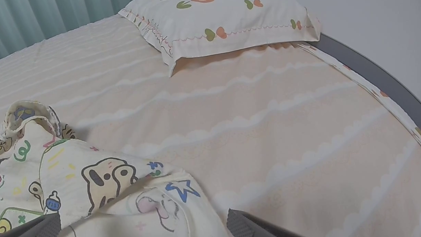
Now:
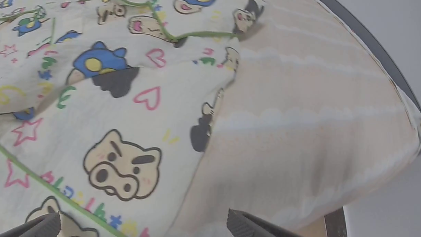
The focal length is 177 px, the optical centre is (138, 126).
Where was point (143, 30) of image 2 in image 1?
out of view
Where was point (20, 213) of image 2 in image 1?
out of view
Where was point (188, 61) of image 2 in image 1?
out of view
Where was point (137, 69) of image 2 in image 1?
out of view
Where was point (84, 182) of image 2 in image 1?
out of view
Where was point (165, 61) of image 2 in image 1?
out of view
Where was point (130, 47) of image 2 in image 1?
out of view
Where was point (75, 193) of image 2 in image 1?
out of view
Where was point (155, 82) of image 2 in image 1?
out of view
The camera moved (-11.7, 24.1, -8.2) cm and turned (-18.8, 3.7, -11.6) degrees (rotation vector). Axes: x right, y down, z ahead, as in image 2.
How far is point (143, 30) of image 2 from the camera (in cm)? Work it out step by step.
Match in image 1: out of view, so can't triangulate
Estimated depth ≈ 14.8 cm
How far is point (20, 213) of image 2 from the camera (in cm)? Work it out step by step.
Match in image 1: out of view, so can't triangulate
Estimated depth ≈ 9.4 cm
